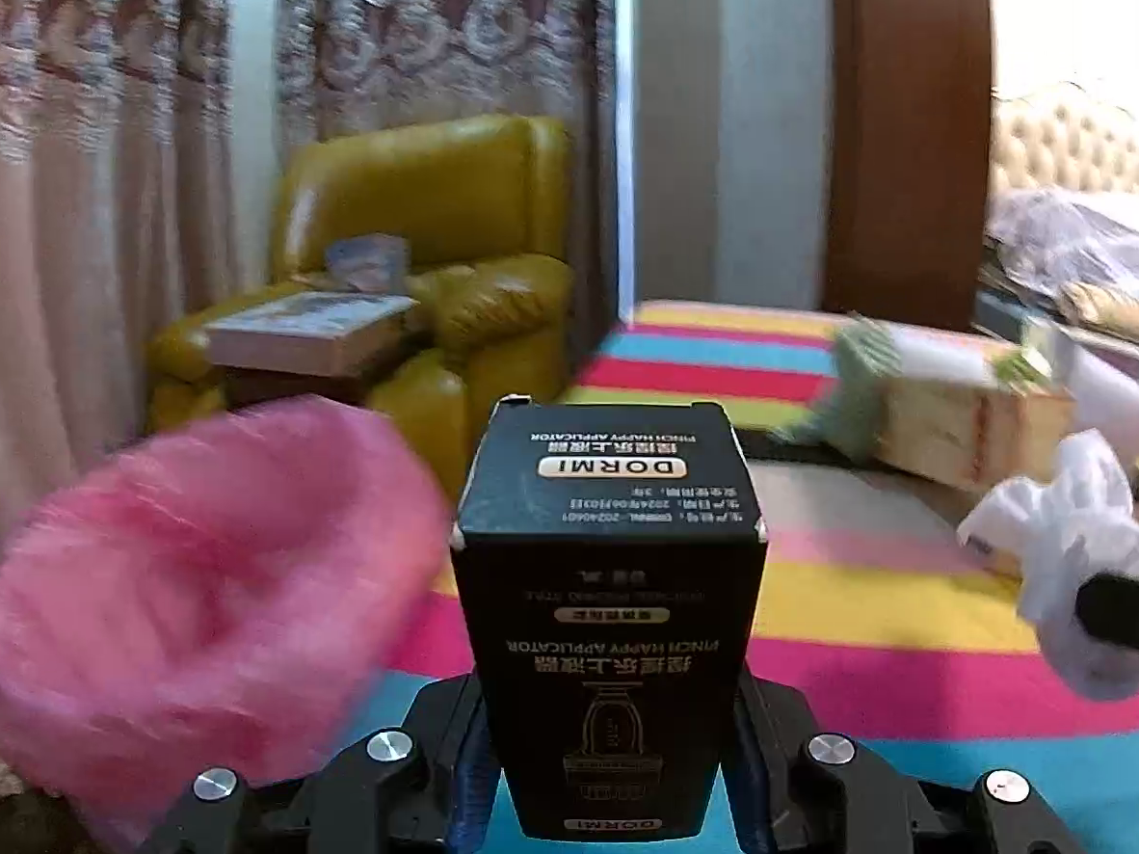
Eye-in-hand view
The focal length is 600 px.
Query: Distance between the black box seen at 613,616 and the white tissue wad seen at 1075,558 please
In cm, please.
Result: Approximately 13.2 centimetres
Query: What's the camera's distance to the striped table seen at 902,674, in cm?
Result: Approximately 18.9 centimetres
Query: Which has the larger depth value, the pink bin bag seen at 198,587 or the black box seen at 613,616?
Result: The pink bin bag
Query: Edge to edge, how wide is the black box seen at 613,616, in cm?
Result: Approximately 3.7 centimetres
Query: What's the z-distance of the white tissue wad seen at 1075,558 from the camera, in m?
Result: Approximately 0.123 metres
